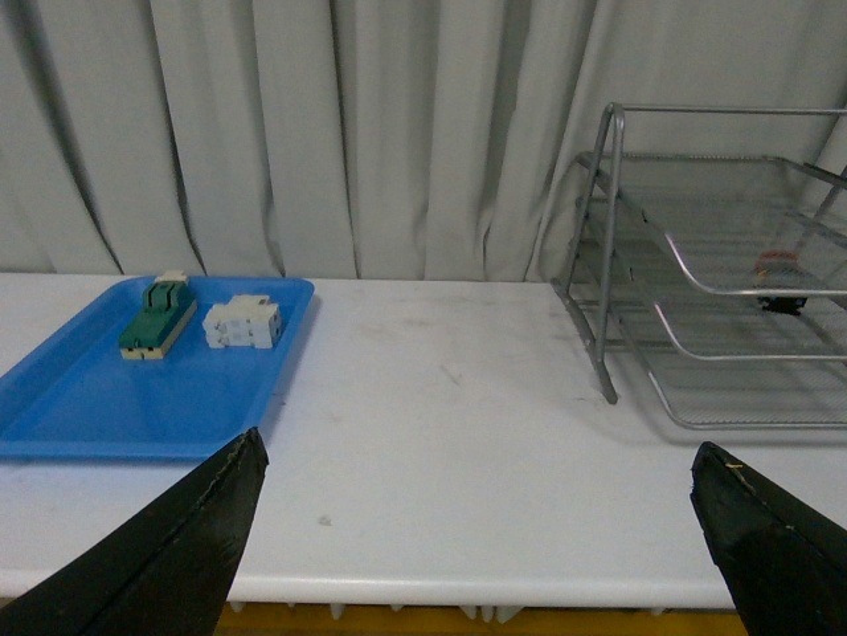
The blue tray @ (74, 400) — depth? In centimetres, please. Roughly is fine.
52cm
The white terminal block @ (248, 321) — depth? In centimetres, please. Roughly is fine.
59cm
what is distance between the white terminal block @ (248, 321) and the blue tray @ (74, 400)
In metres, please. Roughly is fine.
0.18m
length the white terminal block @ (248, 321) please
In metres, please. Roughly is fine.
0.09m
